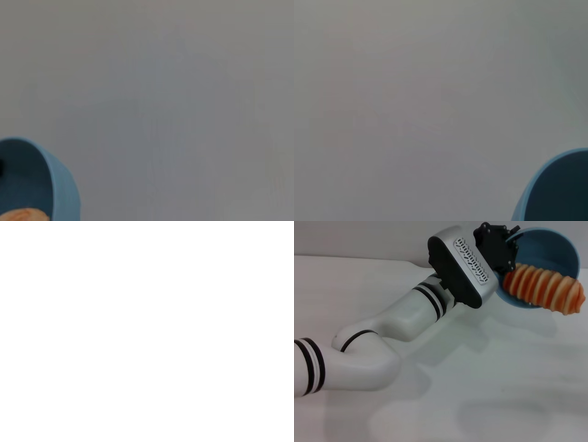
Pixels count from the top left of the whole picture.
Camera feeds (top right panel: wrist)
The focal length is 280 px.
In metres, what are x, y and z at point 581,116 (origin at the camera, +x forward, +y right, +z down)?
(0.610, 0.309, 0.011)

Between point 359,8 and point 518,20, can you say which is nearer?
point 359,8

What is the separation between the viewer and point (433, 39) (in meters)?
0.502

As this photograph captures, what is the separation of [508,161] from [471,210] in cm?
11.4

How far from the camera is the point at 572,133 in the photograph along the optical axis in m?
0.582

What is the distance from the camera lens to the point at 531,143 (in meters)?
0.513

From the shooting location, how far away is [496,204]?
0.422 m

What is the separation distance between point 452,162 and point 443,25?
0.266m

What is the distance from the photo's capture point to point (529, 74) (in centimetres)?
56.8

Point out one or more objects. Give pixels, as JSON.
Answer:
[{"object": "blue bowl", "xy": [562, 193]}]

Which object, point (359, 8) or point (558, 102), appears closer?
point (359, 8)

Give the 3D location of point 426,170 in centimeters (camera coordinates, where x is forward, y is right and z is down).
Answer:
(38.6, -1.6, 8.1)

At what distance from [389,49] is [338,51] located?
78 mm

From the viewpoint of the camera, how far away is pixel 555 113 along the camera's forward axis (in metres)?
0.576

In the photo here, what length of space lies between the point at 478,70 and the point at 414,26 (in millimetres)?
137

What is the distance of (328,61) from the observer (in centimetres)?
40.9

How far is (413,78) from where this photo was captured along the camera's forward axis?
448 mm

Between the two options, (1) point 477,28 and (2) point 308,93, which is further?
(1) point 477,28
